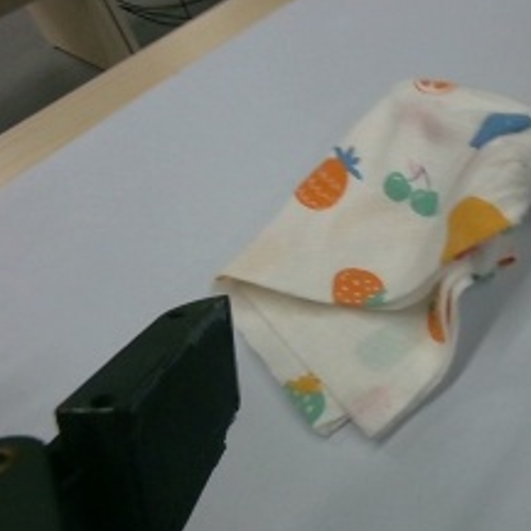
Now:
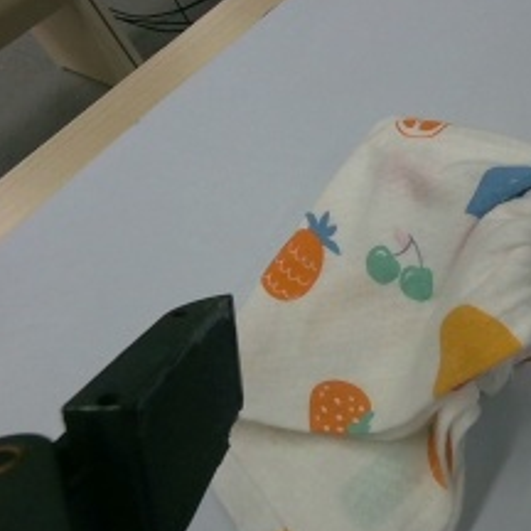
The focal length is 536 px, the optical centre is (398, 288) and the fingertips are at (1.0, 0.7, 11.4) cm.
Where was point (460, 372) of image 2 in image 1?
[463, 243]
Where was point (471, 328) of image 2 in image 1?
[473, 211]
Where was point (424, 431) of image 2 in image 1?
[427, 302]
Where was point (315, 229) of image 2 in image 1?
[342, 159]
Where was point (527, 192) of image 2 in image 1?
[519, 131]
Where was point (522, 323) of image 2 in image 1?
[512, 209]
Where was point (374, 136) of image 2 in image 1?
[395, 92]
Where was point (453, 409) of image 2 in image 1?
[454, 276]
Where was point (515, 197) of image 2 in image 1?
[509, 133]
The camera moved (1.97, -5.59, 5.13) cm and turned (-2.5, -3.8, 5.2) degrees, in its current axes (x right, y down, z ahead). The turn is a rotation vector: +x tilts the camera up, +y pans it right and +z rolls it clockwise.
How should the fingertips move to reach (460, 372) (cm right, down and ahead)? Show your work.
In image 1: (463, 243)
Lens distortion: small
Corrected for the turn = (463, 243) rotated by (2.5, 3.8, -5.2) degrees = (494, 211)
Shift in y = 211 - 372 = -161 px
Pixels from centre = 211 - 288 = -77 px
Depth = (focal length * move down - pixels from centre * move ahead) / shift = (536 * (-5.59) - (-77) * 5.13) / (-161) = (-2996.24 - (-395.01)) / (-161) = -2601.23 / (-161) = 16.2 cm
Right of the camera = (x - centre x) * depth / focal length = (460 - 398) * 16.2 / 536 = 1.9 cm
Down from the camera = (y - centre y) * depth / focal length = (372 - 288) * 16.2 / 536 = 2.5 cm
Offset = (right, down, depth) - fingertips = (1.9, 2.5, 16.2) - (1.0, 0.7, 11.4) = (0.9, 1.8, 4.8) cm
Between the fingers? no
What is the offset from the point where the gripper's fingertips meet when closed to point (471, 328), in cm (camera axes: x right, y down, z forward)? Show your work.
In image 1: (473, 211)
Lens distortion: small
Corrected for the turn = (473, 211) rotated by (2.5, 3.8, -5.2) degrees = (502, 178)
Shift in y = 178 - 328 = -150 px
Pixels from centre = 178 - 288 = -110 px
Depth = (focal length * move down - pixels from centre * move ahead) / shift = (536 * (-5.59) - (-110) * 5.13) / (-150) = (-2996.24 - (-564.3)) / (-150) = -2431.94 / (-150) = 16.2 cm
Right of the camera = (x - centre x) * depth / focal length = (471 - 398) * 16.2 / 536 = 2.2 cm
Down from the camera = (y - centre y) * depth / focal length = (328 - 288) * 16.2 / 536 = 1.2 cm
Offset = (right, down, depth) - fingertips = (2.2, 1.2, 16.2) - (1.0, 0.7, 11.4) = (1.2, 0.5, 4.8) cm
Between the fingers? no
